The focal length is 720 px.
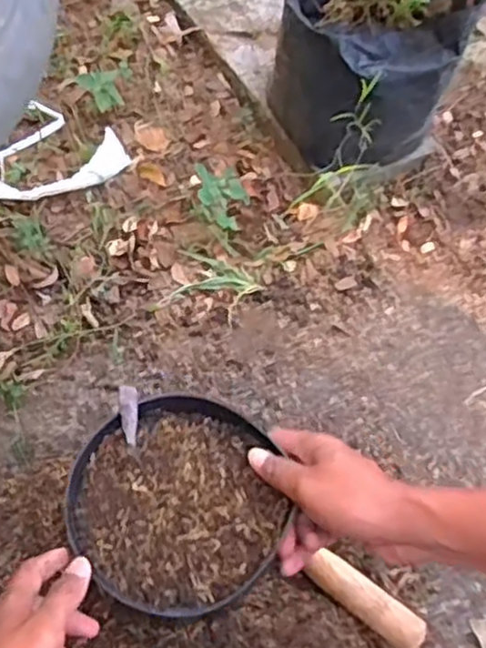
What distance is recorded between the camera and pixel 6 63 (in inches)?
17.57

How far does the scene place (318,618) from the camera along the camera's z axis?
685 millimetres

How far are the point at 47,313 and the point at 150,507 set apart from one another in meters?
0.367

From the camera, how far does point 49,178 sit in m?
0.988

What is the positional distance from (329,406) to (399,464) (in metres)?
0.098

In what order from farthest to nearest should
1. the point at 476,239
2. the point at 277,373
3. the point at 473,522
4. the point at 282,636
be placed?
the point at 476,239 > the point at 277,373 > the point at 282,636 > the point at 473,522

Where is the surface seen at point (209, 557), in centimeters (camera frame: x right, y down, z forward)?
(-2.6, 17.3, 54.8)

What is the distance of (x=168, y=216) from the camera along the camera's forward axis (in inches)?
38.72

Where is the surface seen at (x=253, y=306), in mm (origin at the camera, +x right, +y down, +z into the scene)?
(11, -23, 917)

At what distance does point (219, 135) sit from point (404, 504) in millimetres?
706

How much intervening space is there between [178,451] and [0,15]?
35.6 centimetres

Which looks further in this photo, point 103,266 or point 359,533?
point 103,266

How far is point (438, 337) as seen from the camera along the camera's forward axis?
949 millimetres

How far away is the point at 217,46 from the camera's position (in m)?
1.130

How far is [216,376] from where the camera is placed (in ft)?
2.819

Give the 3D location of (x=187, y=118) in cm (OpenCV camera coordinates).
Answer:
(-8.5, -31.0, 107.6)

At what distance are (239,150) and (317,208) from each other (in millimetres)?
149

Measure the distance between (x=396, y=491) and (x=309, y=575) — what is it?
9.57 inches

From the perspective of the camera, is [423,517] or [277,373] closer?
[423,517]

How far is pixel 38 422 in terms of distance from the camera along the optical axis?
2.601ft

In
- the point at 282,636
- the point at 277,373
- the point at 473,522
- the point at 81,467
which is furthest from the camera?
the point at 277,373

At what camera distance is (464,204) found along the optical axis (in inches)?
41.66

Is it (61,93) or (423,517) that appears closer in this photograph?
(423,517)
